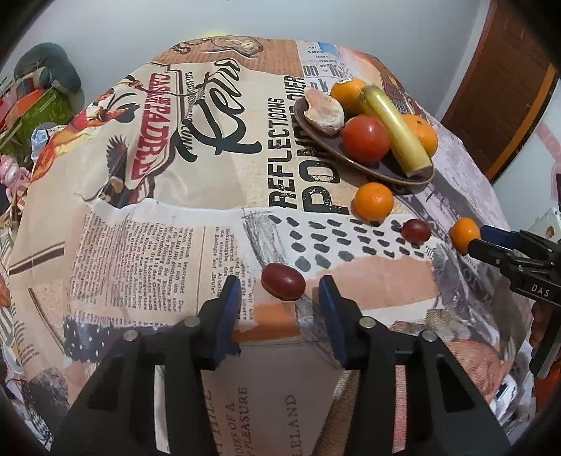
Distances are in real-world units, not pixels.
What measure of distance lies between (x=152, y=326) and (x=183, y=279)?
0.04 metres

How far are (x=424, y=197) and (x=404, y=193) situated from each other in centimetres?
3.4

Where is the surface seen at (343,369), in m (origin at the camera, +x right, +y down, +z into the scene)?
(0.036, 0.084, 0.102)

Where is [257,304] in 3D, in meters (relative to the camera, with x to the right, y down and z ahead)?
(-0.015, 0.048, 0.127)

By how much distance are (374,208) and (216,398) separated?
16.8cm

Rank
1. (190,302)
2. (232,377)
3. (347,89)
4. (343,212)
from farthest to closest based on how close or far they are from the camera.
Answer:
(347,89)
(343,212)
(190,302)
(232,377)

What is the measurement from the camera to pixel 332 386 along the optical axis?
0.313 ft

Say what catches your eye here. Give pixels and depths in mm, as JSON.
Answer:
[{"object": "newspaper-print cloth", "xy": [147, 218], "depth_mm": 145}]

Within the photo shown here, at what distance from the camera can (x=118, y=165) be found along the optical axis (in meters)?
0.17

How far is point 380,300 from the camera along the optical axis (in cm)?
13.0

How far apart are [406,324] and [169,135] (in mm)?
293

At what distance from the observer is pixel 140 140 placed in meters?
0.18

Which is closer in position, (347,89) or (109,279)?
(109,279)

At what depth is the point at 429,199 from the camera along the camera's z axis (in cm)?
20.6

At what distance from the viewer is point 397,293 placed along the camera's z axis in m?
0.13

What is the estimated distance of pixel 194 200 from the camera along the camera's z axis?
16.4 centimetres

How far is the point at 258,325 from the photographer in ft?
0.39

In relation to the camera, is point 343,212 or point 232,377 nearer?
point 232,377
